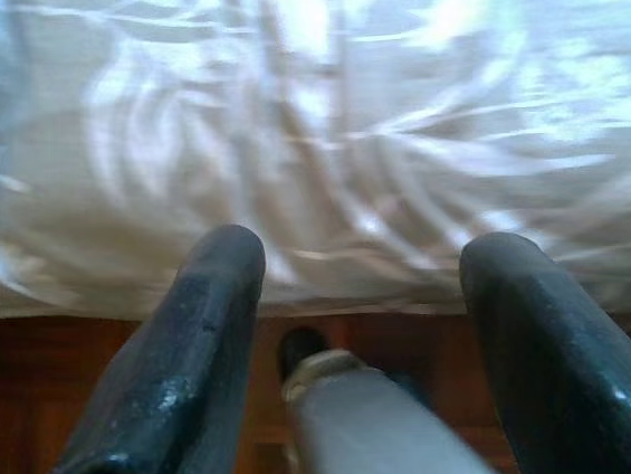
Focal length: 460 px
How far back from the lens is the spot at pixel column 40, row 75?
24.3 cm
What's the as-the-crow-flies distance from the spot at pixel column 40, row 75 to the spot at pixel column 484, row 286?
25.8 cm
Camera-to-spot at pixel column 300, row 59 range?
23.8 cm
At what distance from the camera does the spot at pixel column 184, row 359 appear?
5.9 cm
